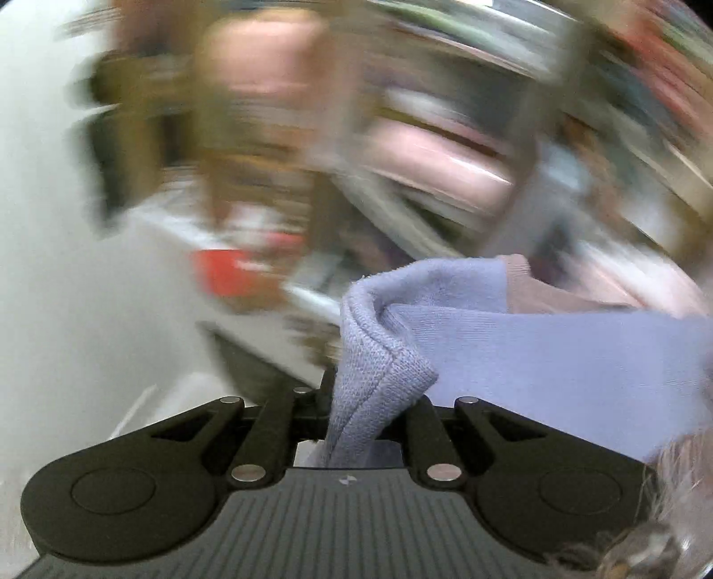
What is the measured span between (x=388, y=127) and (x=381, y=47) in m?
0.111

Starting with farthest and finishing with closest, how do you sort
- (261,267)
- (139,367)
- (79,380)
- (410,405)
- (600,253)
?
(139,367) → (79,380) → (261,267) → (600,253) → (410,405)

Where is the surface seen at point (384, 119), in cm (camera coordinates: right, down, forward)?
(5.3, -23.6, 39.5)

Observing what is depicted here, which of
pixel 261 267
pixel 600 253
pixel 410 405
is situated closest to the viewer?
pixel 410 405

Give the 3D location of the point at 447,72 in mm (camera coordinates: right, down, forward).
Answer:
(123, -268, 318)

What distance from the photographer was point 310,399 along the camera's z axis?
97mm

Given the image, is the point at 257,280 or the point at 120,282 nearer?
the point at 257,280

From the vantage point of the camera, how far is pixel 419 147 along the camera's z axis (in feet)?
1.290

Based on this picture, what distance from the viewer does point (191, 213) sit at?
2.692 feet

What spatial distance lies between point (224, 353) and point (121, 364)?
0.695 m

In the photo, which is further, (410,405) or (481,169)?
(481,169)

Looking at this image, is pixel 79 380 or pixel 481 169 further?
pixel 79 380

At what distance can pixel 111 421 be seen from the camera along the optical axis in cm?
177.1

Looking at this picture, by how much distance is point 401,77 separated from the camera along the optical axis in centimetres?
35.4

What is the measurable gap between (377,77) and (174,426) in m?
0.439

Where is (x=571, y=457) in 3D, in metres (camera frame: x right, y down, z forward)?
(0.047, 0.033, 0.051)

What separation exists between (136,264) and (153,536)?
1799 mm

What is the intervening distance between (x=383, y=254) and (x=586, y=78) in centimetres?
48.0

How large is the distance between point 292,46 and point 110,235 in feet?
4.615

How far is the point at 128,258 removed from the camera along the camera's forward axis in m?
1.421

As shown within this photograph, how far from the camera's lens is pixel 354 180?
1.510ft

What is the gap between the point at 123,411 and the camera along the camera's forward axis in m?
1.861

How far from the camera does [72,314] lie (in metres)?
1.262
